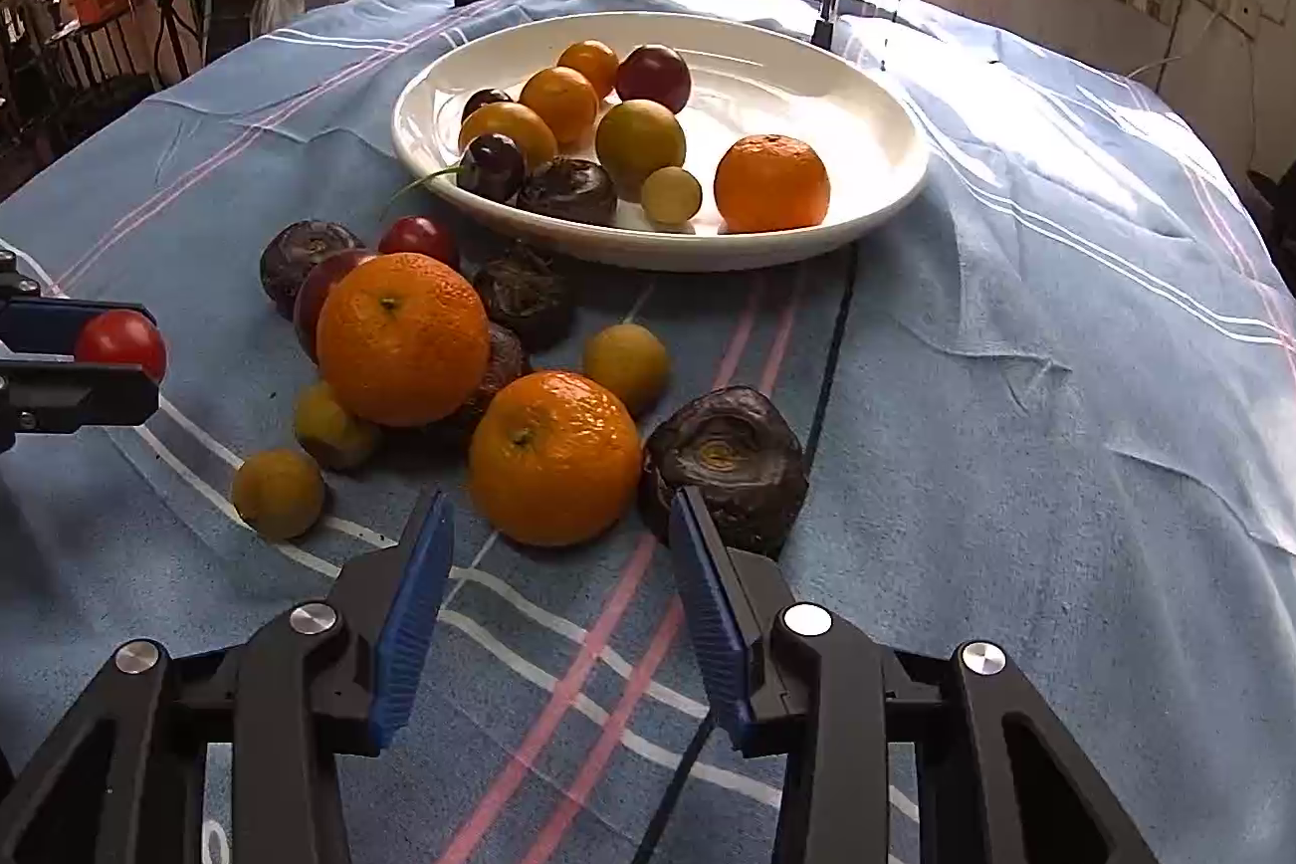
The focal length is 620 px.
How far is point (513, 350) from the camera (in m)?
0.174
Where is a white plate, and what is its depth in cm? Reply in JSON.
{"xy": [756, 82], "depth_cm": 33.0}
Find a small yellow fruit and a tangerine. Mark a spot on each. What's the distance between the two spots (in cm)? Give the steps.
Small yellow fruit: at (280, 490), depth ≈ 14.4 cm
Tangerine: at (401, 332), depth ≈ 13.6 cm
Offset in the image plane ≈ 5.4 cm
Depth offset = 14.4 - 13.6 = 0.8 cm
Straight-line distance = sqrt(offset in the image plane^2 + depth offset^2) = sqrt(5.4^2 + 0.8^2) = 5.5 cm
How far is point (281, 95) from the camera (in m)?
0.378
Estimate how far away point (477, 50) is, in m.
0.326
